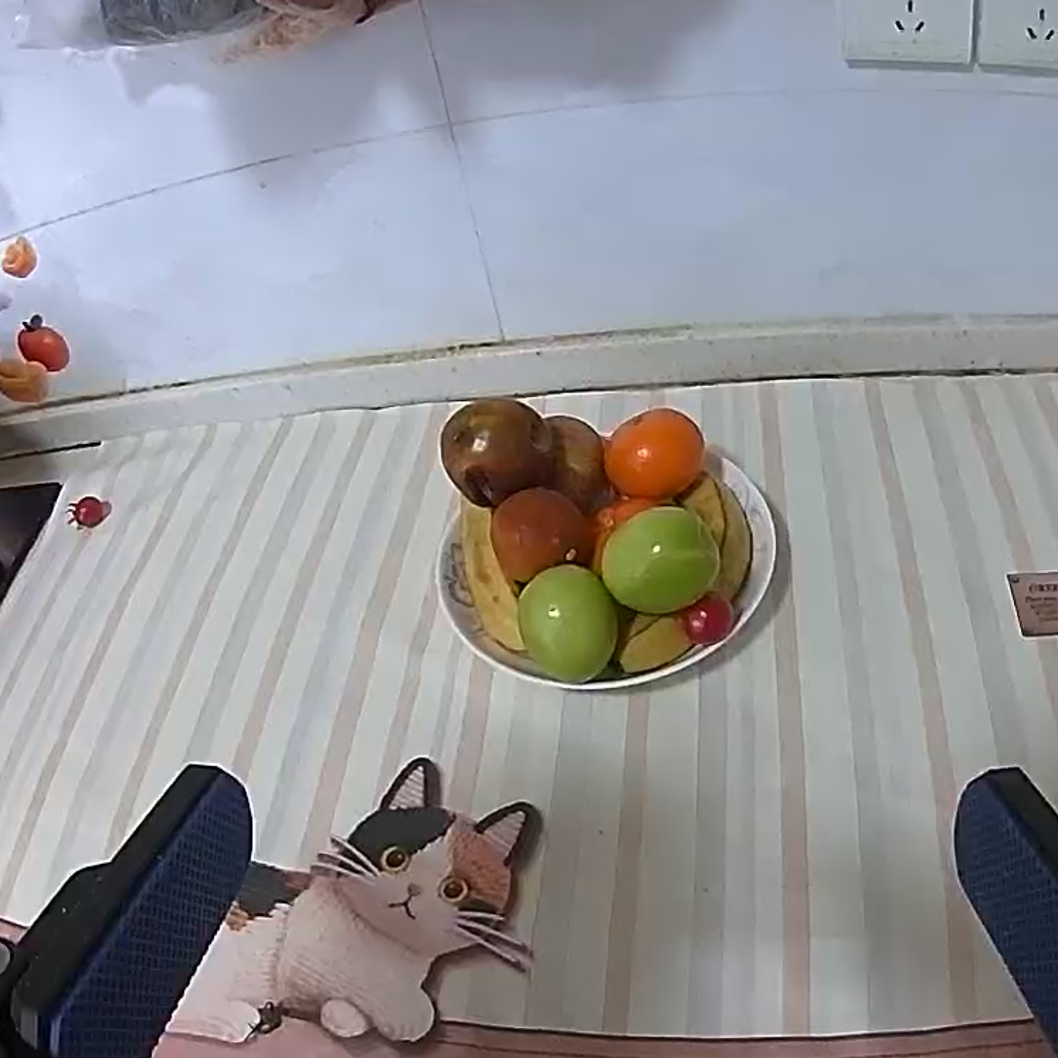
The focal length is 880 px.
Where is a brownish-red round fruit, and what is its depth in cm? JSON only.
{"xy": [538, 526], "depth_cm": 48.1}
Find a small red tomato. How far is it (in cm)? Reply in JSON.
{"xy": [704, 623], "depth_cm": 46.8}
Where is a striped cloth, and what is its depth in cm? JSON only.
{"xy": [743, 865], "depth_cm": 41.7}
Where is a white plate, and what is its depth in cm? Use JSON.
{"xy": [735, 481], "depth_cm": 56.4}
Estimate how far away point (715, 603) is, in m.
0.469
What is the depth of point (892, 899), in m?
0.389
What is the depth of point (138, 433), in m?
0.759
